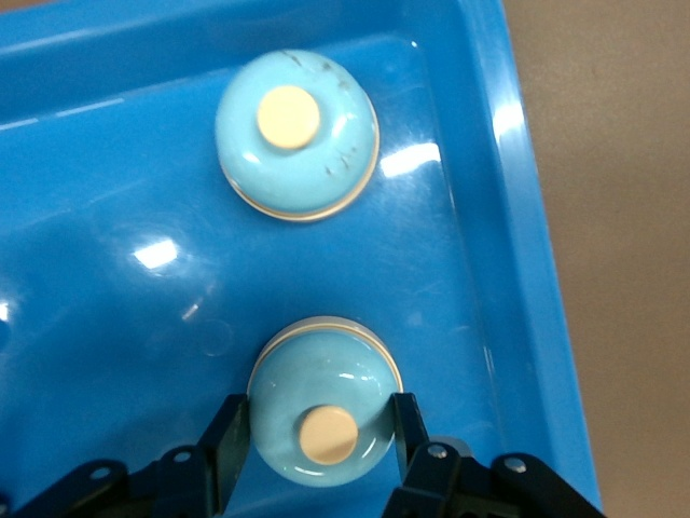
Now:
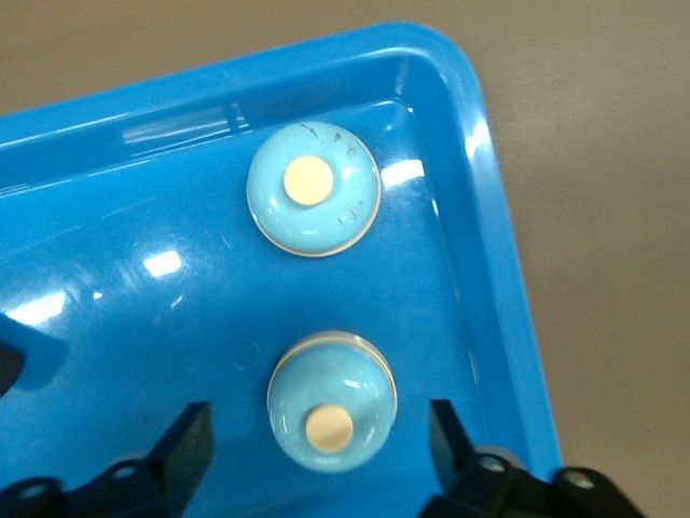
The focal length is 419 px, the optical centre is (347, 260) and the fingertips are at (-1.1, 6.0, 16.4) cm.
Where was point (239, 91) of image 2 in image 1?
[206, 12]
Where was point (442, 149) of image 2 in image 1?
[458, 106]
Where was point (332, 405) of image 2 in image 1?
[333, 407]
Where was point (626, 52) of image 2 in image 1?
out of view
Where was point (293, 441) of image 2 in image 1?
[281, 451]
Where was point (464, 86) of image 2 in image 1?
[485, 15]
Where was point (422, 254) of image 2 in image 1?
[432, 232]
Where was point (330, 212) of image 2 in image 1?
[316, 160]
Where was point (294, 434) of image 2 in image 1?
[283, 442]
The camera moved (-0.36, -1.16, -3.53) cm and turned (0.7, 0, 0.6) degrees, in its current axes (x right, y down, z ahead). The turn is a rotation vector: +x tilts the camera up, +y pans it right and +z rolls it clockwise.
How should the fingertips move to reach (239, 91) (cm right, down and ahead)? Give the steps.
Same point in image 1: (206, 12)
Lens distortion: small
With the camera's turn undone = (206, 12) rotated by (-0.7, 0, -0.6) degrees = (204, 20)
Parallax in y = 20 - 91 = -71 px
Pixels from centre = 20 - 260 = -240 px
Depth = (focal length * move down - pixels from centre * move ahead) / parallax = (419 * (-1.16) - (-240) * (-3.53)) / (-71) = (-486.04 - 847.2) / (-71) = -1333.24 / (-71) = 18.8 cm
Right of the camera = (x - centre x) * depth / focal length = (239 - 347) * 18.8 / 419 = -4.8 cm
Down from the camera = (y - centre y) * depth / focal length = (91 - 260) * 18.8 / 419 = -7.6 cm
From the fingertips = (right, down, depth) - fingertips = (-4.8, -7.6, 18.8) - (-1.1, 6.0, 16.4) = (-3.7, -13.6, 2.4) cm
Between the fingers? no
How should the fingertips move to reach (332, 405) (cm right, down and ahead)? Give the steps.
Same point in image 1: (333, 407)
Lens distortion: small
With the camera's turn undone = (333, 407) rotated by (-0.7, 0, -0.6) degrees = (335, 413)
Parallax in y = 413 - 405 = 8 px, too small to triangulate
Depth by eye: about 18.1 cm
Right of the camera = (x - centre x) * depth / focal length = (332 - 347) * 18.1 / 419 = -0.6 cm
Down from the camera = (y - centre y) * depth / focal length = (405 - 260) * 18.1 / 419 = 6.3 cm
From the fingertips = (right, down, depth) - fingertips = (-0.6, 6.3, 18.1) - (-1.1, 6.0, 16.4) = (0.5, 0.3, 1.7) cm
Between the fingers? no
